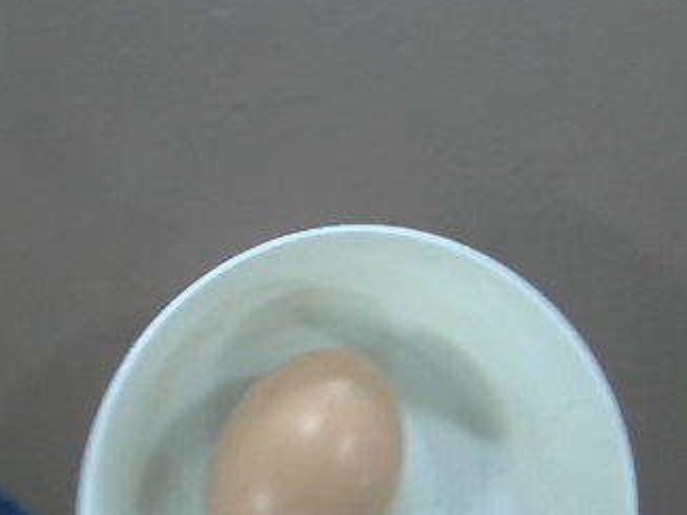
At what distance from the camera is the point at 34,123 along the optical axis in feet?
0.843

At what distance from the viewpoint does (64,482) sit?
24.5cm

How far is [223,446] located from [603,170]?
13.7cm

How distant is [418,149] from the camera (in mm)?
279

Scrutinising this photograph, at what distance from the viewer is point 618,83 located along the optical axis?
29.5 centimetres

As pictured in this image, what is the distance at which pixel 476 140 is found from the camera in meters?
0.283

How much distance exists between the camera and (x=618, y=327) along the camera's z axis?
28.3cm

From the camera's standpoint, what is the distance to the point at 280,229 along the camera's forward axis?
0.877 feet

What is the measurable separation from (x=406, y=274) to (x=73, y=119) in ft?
0.322

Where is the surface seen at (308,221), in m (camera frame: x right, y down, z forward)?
(-0.010, -0.010, 0.269)

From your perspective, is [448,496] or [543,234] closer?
[448,496]

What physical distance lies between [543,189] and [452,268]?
0.211ft

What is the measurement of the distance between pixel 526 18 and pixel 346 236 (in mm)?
108

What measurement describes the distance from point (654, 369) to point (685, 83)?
0.277ft

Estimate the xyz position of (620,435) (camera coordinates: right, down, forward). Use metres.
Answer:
(0.061, 0.039, 0.227)

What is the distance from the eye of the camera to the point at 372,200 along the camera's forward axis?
274 millimetres

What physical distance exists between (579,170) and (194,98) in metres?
0.111

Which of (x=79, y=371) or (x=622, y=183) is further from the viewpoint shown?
(x=622, y=183)

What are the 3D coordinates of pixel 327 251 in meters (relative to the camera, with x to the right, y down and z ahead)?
(-0.004, -0.001, 0.229)

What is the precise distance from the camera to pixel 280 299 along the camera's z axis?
25.2cm
